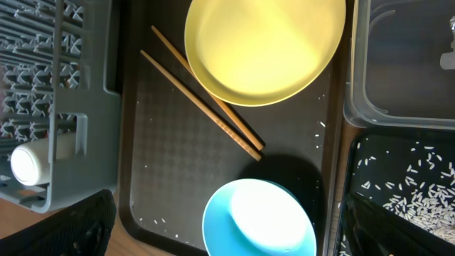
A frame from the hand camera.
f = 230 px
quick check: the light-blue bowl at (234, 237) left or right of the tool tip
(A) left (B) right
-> B
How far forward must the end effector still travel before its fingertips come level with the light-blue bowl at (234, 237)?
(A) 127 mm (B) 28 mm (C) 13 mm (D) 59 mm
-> A
